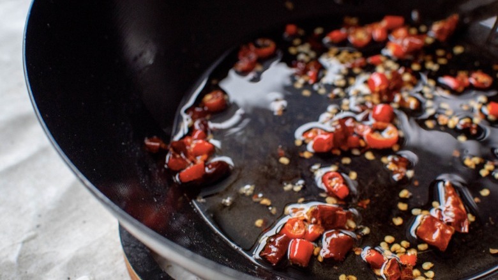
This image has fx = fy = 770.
| the chopped red chili @ x=453, y=209 distance to camera | 27.9 cm |
| the surface at x=490, y=7 depth estimate | 33.6 cm |
| the surface at x=455, y=71 distance from lens | 33.0 cm |
